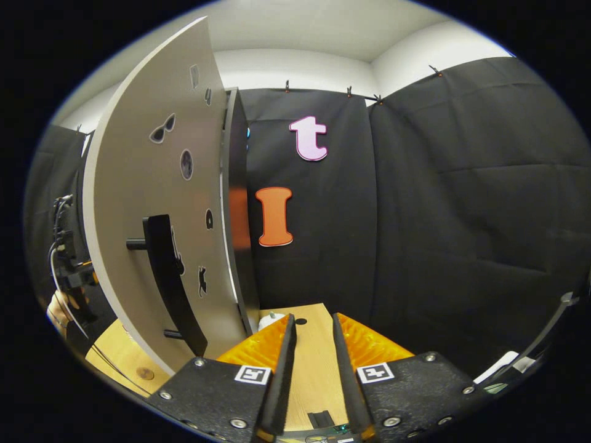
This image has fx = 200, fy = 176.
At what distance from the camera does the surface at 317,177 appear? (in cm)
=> 94.5 cm.
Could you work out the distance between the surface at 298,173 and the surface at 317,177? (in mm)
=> 100 mm.
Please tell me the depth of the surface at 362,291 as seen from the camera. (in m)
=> 0.996 m.
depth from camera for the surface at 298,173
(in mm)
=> 930 mm.
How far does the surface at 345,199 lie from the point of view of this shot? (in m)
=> 0.960 m.
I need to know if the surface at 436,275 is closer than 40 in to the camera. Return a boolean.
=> True
